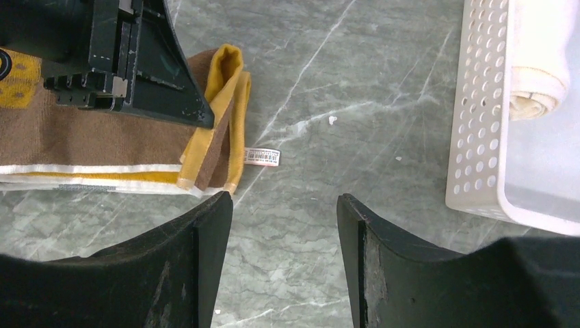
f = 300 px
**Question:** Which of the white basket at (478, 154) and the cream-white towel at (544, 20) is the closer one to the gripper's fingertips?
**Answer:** the white basket

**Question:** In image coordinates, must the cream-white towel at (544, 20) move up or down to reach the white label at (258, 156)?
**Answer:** down

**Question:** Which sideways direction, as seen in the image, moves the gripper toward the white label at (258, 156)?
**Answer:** left

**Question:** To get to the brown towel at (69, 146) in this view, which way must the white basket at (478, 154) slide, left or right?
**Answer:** left

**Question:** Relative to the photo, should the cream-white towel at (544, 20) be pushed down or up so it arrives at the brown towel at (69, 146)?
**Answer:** down

